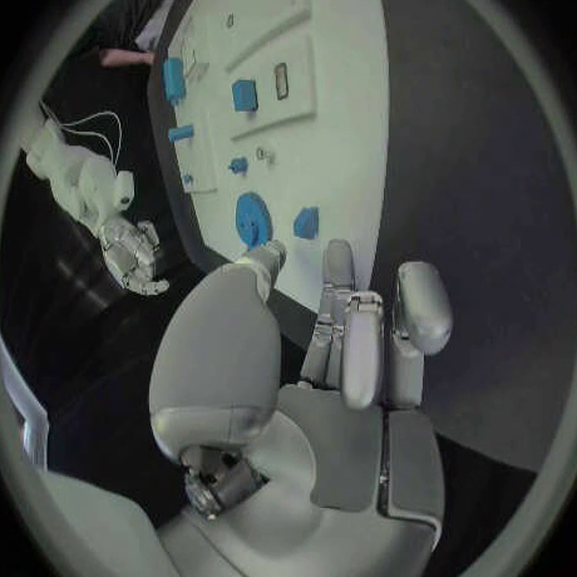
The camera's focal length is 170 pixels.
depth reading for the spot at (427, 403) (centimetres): 15.4
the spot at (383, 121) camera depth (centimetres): 7.8
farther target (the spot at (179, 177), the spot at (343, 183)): spot at (179, 177)
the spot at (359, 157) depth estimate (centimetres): 10.0
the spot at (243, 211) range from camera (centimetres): 19.9
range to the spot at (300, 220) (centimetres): 13.6
